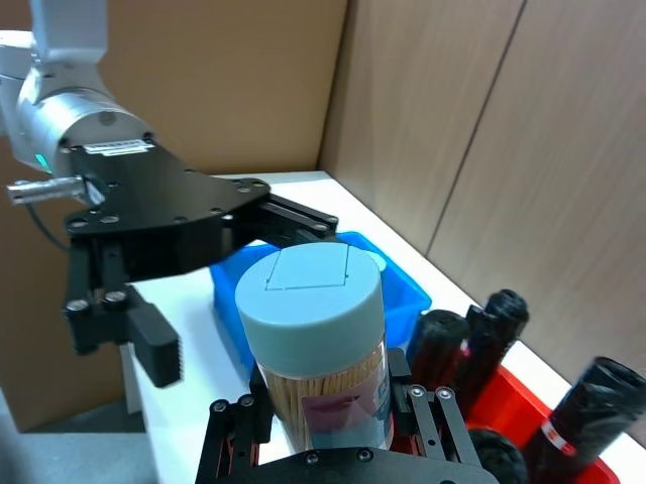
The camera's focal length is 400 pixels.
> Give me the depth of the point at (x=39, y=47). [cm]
Roughly 20.9 centimetres.
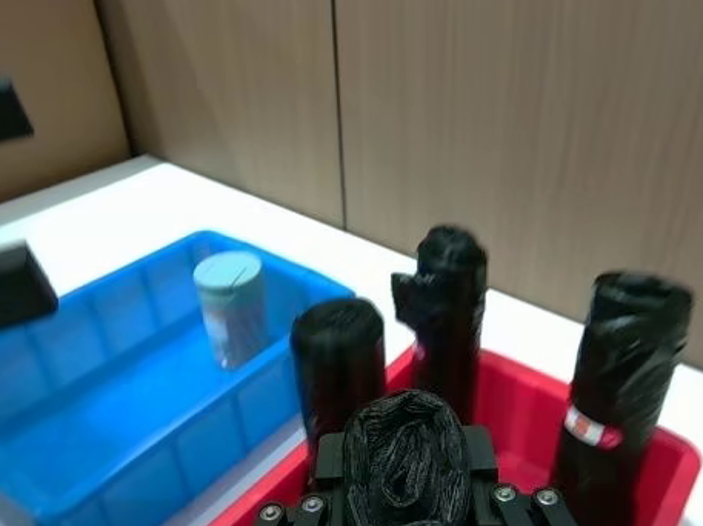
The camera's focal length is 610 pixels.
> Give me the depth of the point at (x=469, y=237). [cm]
Roughly 32.2 centimetres.
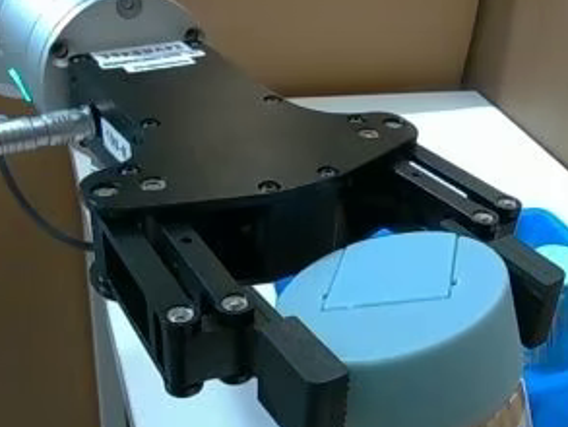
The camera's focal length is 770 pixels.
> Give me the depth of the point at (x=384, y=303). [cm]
Roughly 14.6 centimetres.
